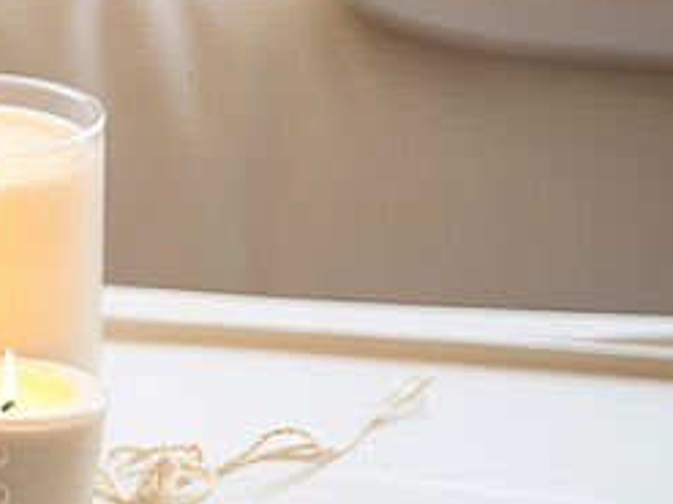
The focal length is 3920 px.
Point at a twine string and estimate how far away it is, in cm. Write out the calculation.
Position in the image: (200, 480)
Edges: (99, 497), (420, 404)
Apparent span = √((420 - 99)² + (497 - 404)²) = 334 px
Physical span ≈ 12.1 cm
Depth = focal length · physical span / apparent span = 3920 · 12.1 / 334 = 142.0 cm
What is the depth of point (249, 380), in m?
1.51
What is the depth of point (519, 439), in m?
1.45
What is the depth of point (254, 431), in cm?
146.1
